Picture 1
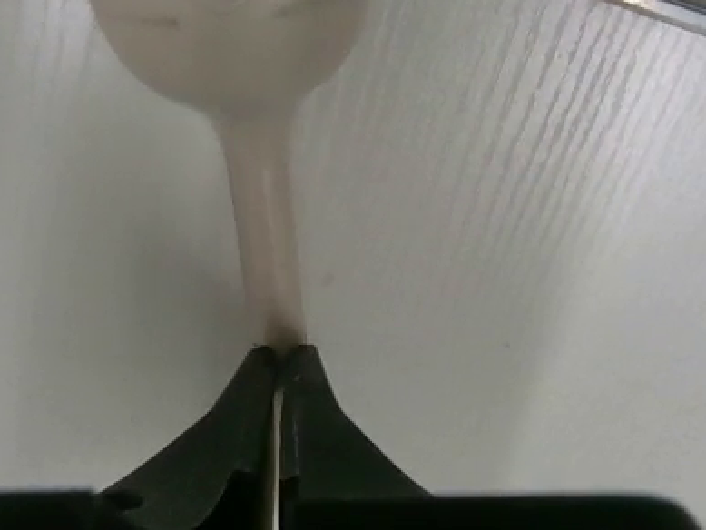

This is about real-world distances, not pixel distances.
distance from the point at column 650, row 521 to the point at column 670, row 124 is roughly 0.12 m
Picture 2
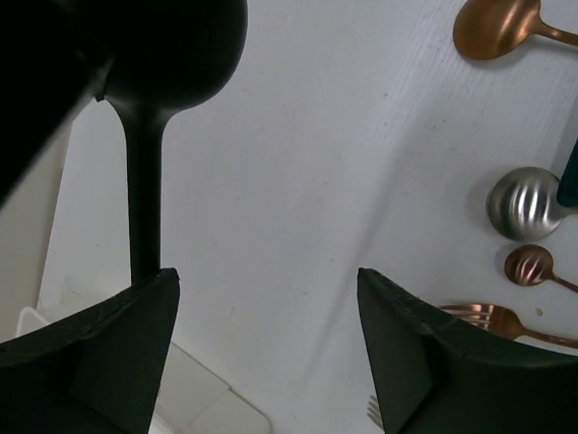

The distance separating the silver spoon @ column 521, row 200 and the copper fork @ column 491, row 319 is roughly 0.09 m.
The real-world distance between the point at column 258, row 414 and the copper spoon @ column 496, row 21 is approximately 0.37 m.
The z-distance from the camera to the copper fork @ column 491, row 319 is 0.28 m.
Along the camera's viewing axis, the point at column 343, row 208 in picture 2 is 0.32 m out.
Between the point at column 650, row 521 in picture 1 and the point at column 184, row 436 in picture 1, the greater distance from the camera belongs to the point at column 184, row 436 in picture 1.
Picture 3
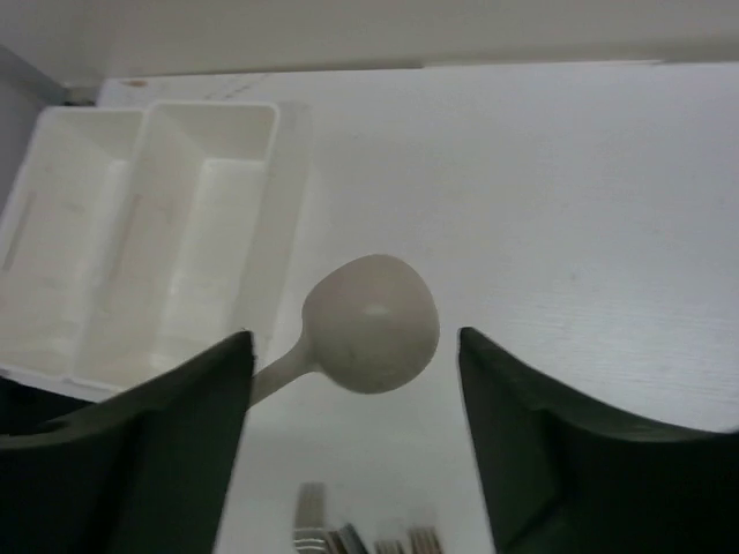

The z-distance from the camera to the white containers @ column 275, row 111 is 0.40 m.
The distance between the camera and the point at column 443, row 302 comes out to 0.41 m.
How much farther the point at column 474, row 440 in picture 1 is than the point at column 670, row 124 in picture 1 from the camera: 0.03 m.
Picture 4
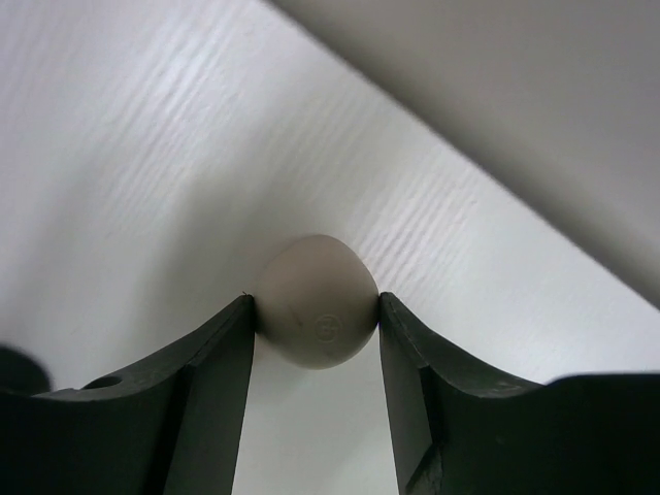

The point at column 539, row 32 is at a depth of 0.15 m.
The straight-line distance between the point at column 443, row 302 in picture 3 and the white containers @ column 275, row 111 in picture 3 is 0.22 m.
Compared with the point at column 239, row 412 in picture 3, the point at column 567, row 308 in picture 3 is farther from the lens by 0.25 m.
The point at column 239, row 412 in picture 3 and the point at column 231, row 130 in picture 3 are 0.38 m apart.
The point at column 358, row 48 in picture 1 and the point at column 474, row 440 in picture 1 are 0.09 m apart.
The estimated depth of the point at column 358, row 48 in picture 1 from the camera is 0.13 m.
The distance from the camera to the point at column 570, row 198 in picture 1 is 0.14 m.
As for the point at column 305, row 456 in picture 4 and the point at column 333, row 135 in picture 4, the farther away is the point at column 305, row 456 in picture 4.
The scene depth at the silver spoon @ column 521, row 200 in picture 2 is 0.25 m.
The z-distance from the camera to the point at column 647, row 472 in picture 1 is 0.18 m.
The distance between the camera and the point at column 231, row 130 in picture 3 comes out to 0.45 m.
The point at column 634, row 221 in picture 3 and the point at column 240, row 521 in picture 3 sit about 0.43 m from each other.
